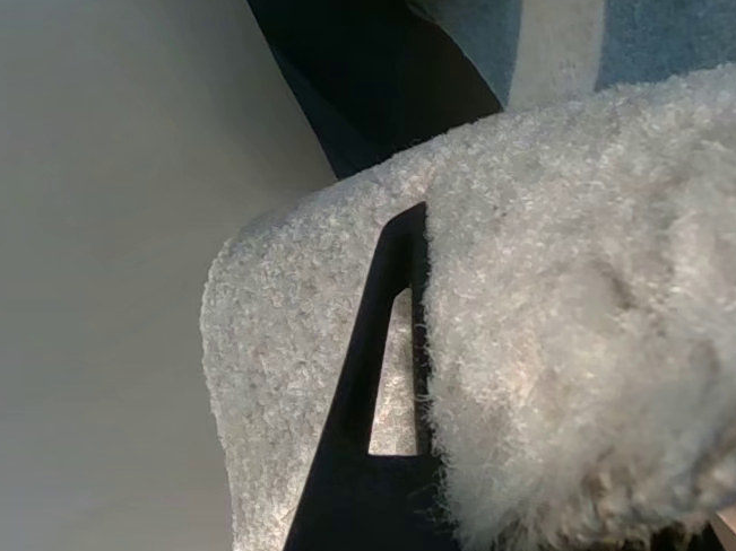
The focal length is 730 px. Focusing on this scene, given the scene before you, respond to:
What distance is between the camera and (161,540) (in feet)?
1.765

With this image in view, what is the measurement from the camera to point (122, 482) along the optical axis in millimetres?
431

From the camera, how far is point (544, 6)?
12.68 inches

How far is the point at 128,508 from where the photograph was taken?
0.464m

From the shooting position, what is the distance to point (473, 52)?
1.357 feet

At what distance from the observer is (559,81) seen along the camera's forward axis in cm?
35.8

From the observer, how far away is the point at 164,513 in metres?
0.504

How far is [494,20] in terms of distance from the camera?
0.369 metres

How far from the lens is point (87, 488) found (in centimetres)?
41.3
